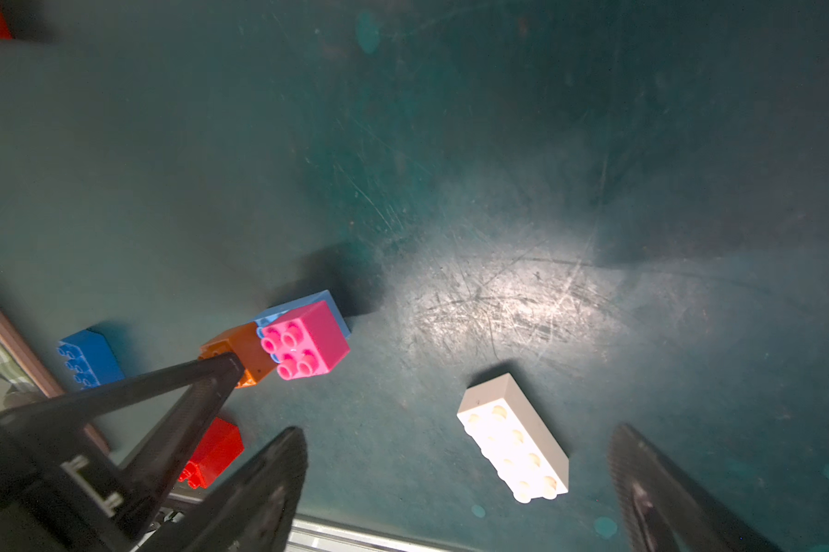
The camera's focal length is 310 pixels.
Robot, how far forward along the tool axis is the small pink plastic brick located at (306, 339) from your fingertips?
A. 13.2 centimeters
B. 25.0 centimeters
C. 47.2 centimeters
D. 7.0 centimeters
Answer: D
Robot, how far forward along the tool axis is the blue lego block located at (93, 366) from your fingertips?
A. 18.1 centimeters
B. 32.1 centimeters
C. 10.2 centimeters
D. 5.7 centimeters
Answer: A
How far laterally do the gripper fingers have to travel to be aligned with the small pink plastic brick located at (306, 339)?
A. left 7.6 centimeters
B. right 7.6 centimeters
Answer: A
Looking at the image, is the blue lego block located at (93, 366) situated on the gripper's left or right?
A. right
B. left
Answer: B
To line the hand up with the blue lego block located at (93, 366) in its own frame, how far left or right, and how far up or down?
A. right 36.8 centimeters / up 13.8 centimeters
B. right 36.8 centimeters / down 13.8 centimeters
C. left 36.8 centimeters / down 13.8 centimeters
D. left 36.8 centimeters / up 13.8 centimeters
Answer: C
